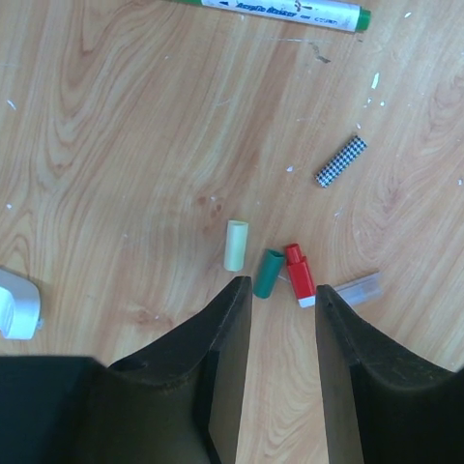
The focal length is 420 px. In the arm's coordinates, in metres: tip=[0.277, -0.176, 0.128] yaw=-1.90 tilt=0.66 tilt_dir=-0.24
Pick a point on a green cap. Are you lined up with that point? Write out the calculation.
Green cap: pixel (274, 258)
Spot straight below the gripper: (296, 225)
Error right in the image: about -0.013 m
Error up in the image: about -0.019 m
Image right, in the arm's axes = (cos(yaw), sin(yaw)) = (cos(-1.90), sin(-1.90)) = (-0.323, -0.946)
Image up, in the arm's axes = (-sin(yaw), cos(yaw)) = (0.946, -0.323)
Move = error right * image right + error up * image up = -0.013 * (-0.323, -0.946) + (-0.019) * (0.946, -0.323) = (-0.014, 0.018) m
Goal = tip + move = (0.277, -0.176) + (-0.014, 0.018) = (0.263, -0.158) m
Distance to move = sqrt((-0.014)^2 + 0.018^2) = 0.023 m
Lined up (within 0.02 m)? 0.023 >= 0.02, so no
